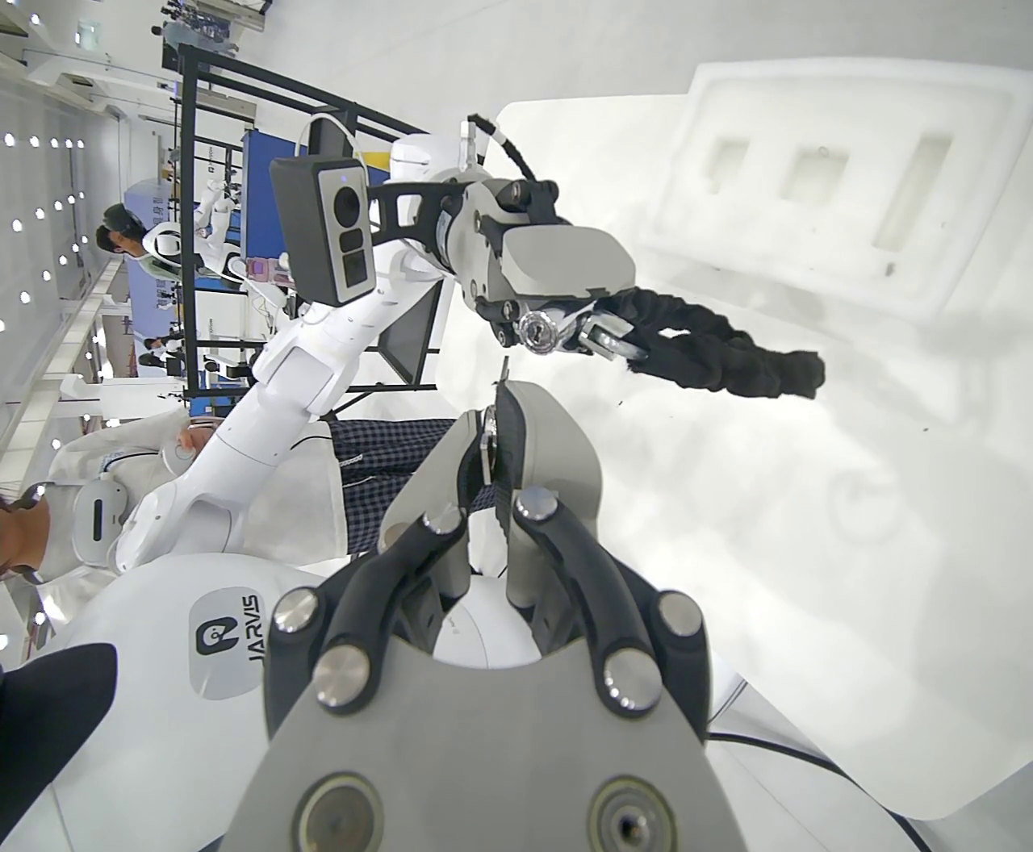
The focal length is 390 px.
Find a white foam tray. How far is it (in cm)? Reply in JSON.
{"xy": [847, 170], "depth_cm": 32.2}
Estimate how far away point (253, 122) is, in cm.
401.4
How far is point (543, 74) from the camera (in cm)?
139.7
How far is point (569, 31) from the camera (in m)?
1.288
